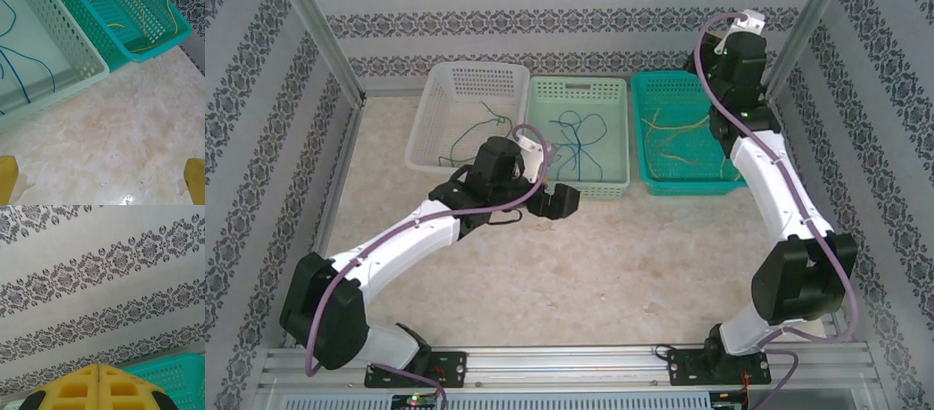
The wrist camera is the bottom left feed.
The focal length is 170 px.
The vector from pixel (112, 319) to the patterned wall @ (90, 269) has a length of 138 mm.
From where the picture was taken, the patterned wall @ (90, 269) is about 341 mm away.
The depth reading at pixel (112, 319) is 414 mm.
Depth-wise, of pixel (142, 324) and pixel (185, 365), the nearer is pixel (185, 365).
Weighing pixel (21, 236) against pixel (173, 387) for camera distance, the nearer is pixel (21, 236).
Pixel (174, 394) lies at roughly 405 mm from the camera.
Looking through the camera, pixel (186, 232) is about 319 mm away.
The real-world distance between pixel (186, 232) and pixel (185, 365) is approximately 274 mm.
